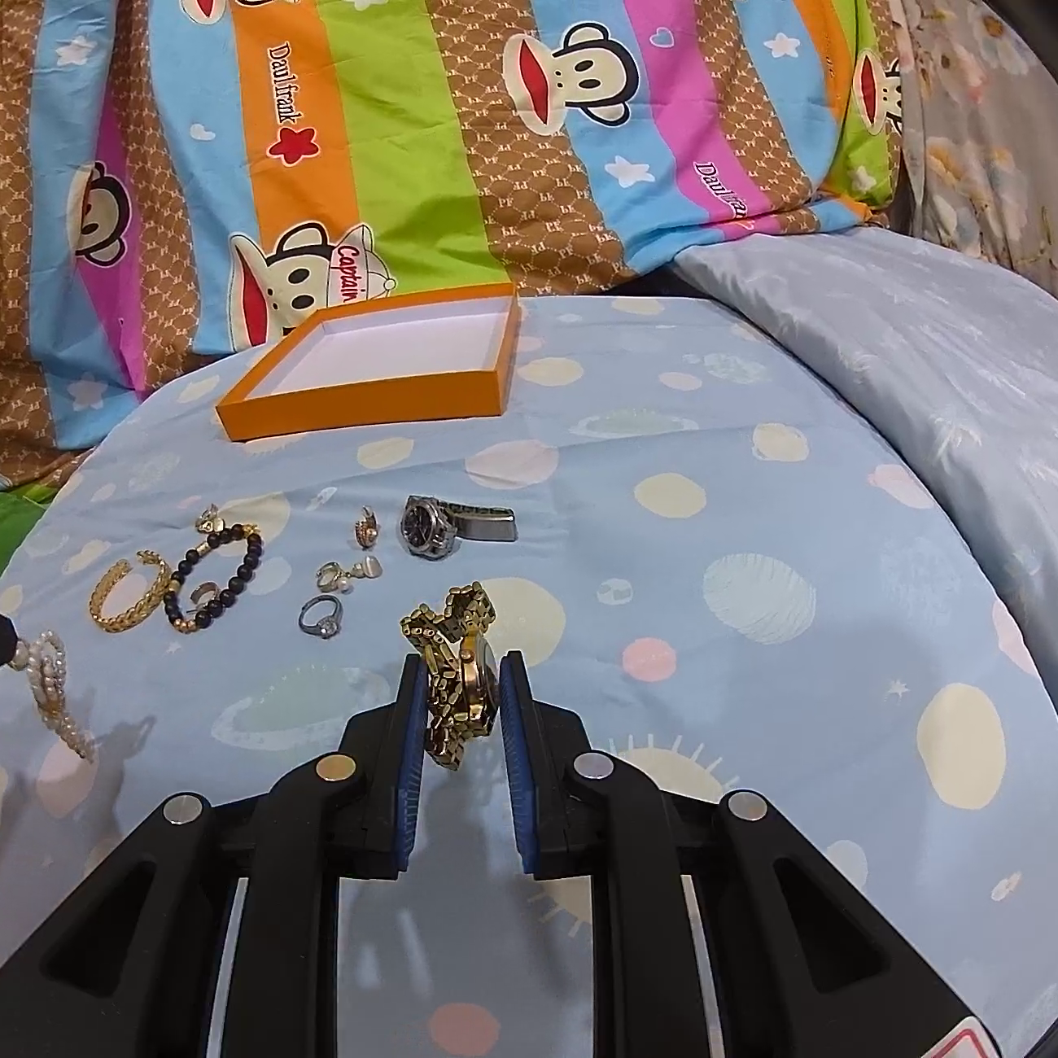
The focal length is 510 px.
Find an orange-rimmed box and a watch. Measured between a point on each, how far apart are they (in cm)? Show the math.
Orange-rimmed box: pixel (410, 358), depth ≈ 39.8 cm
Watch: pixel (432, 523), depth ≈ 22.0 cm
Difference in the image plane ≈ 15.1 cm
Depth difference = 39.8 - 22.0 = 17.8 cm
Distance = sqrt(difference in the image plane^2 + depth difference^2) = sqrt(15.1^2 + 17.8^2) = 23.3 cm
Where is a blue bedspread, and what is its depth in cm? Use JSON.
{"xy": [749, 601], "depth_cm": 17.7}
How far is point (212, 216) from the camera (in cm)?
48.5
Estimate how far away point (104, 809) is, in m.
0.15
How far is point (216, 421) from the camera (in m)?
0.39
